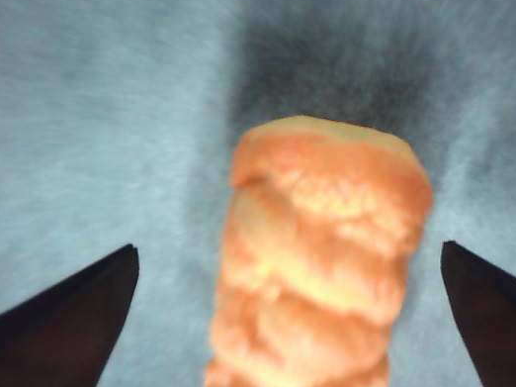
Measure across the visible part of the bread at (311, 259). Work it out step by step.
Actual size ≈ 5.0 cm
Edges: (219, 247), (407, 273)
Apparent size = √((407 − 219)² + (273 − 247)²) = 190 px
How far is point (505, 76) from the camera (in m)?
0.134
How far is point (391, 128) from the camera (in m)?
0.145
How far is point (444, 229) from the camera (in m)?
0.151
